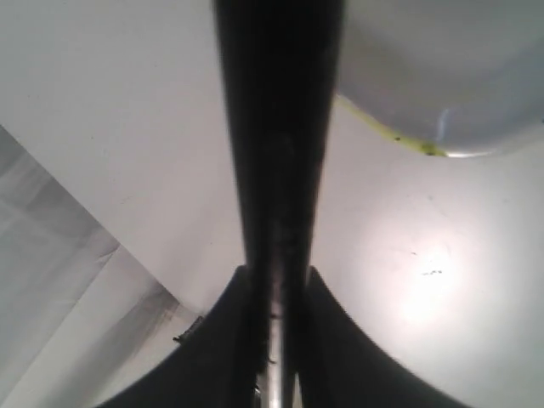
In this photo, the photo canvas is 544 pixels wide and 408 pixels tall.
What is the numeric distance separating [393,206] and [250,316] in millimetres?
108

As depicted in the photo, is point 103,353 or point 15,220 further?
point 103,353

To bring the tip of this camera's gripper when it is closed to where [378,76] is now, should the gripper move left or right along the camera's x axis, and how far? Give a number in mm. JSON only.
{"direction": "right", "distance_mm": 30}

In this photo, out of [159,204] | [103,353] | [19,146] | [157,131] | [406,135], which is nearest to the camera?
[406,135]

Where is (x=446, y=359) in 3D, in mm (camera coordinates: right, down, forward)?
(121, 121, 292)

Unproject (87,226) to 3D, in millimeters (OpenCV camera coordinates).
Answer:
(-294, 67, 675)

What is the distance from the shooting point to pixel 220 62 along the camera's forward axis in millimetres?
164

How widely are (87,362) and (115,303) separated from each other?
11.5cm

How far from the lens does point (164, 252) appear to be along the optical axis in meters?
0.531

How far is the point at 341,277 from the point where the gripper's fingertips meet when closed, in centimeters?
16.5

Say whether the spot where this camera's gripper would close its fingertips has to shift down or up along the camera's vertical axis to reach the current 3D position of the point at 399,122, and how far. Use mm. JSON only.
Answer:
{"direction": "up", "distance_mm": 51}

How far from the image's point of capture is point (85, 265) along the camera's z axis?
0.697 meters

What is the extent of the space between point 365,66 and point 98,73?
16.8 cm

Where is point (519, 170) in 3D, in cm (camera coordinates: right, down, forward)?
(7.6, -0.4, 13.0)

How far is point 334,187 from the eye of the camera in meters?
0.194

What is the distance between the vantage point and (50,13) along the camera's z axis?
0.211 metres

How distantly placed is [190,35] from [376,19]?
7.9 cm

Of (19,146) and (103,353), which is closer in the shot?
(19,146)

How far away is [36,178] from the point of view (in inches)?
22.58

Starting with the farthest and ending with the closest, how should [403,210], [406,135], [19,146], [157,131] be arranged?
[19,146]
[157,131]
[403,210]
[406,135]

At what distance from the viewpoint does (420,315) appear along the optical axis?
0.257 metres

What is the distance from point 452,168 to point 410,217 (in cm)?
4.1

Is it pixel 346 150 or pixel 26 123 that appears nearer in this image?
pixel 346 150

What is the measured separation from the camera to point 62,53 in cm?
24.0

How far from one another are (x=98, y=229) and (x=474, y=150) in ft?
2.215

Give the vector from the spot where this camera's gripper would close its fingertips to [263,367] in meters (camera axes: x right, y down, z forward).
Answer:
(-0.004, 0.015, -0.011)

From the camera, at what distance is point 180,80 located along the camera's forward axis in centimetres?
19.3
